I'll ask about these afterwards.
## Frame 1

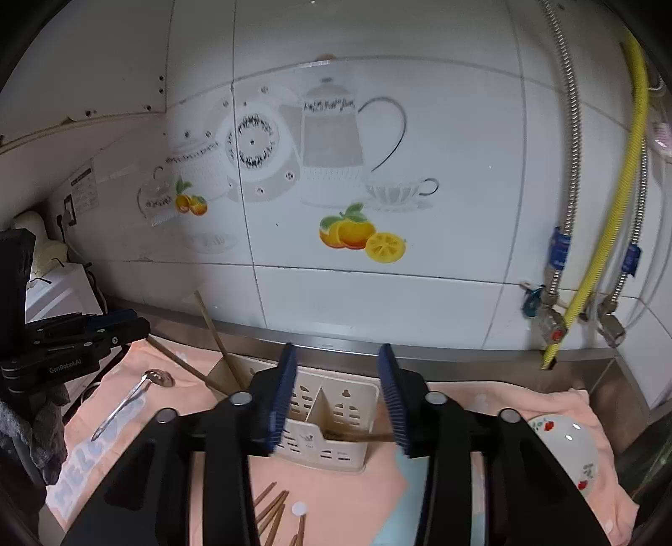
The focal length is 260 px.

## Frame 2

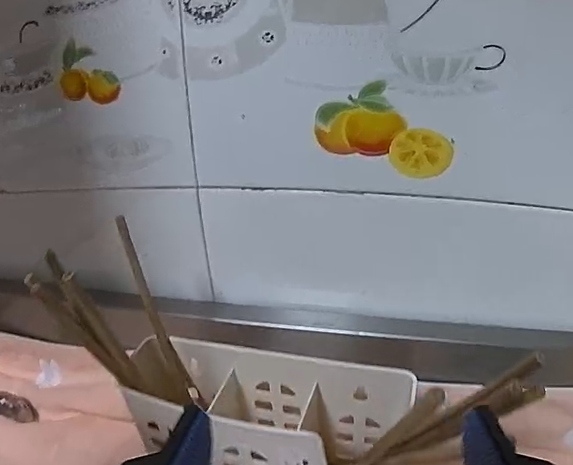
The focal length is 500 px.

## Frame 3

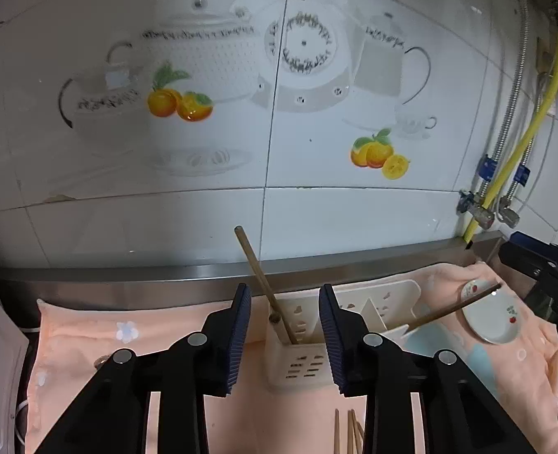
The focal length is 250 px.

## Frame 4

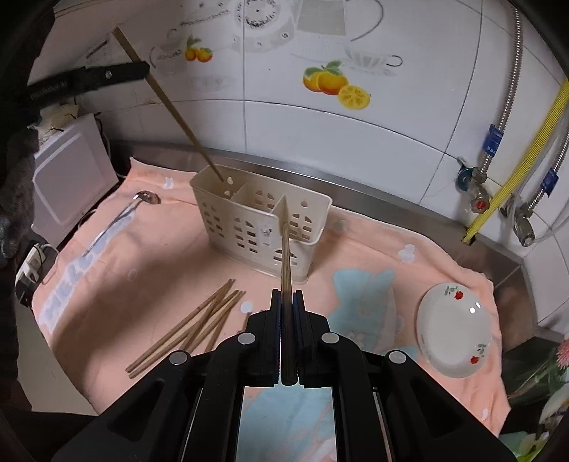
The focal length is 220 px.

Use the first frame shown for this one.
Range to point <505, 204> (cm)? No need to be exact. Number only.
23
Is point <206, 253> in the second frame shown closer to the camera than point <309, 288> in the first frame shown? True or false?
false
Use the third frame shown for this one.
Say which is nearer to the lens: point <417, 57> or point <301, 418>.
point <417, 57>
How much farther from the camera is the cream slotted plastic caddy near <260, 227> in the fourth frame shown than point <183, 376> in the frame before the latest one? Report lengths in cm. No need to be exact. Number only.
21
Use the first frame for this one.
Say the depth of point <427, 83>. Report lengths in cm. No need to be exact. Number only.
19
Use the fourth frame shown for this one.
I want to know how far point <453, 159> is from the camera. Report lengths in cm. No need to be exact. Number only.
24
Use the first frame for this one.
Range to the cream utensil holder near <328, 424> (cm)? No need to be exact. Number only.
32
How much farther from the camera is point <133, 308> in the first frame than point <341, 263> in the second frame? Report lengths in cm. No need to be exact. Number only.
6
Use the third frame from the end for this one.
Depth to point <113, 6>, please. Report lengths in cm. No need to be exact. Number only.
35
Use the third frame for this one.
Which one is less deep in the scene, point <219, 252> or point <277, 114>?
point <277, 114>
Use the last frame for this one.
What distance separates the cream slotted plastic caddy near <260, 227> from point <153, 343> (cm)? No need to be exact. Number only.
25
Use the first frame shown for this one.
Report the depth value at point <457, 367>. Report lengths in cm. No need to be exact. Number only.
32
